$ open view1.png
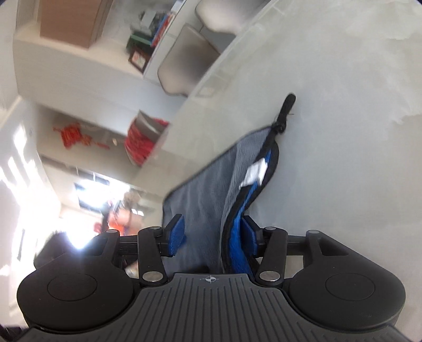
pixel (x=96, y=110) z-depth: 1.58 m.
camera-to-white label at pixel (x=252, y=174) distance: 0.15 m.
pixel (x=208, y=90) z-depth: 0.41 m.
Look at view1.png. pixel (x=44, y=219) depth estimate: 2.75 m.
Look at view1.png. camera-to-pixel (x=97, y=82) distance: 1.30 m.
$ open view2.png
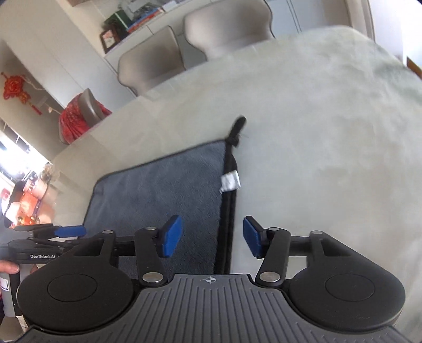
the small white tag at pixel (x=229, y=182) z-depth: 0.20 m.
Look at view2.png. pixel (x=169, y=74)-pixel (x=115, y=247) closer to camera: Pixel (x=115, y=247).
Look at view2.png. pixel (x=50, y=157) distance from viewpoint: 2.37 m.
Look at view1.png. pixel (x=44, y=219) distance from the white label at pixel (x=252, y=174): 4.29 m.
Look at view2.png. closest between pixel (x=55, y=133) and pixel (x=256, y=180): Pixel (x=256, y=180).
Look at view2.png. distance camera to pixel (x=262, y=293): 0.05 m.
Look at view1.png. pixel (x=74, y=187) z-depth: 3.06 m.
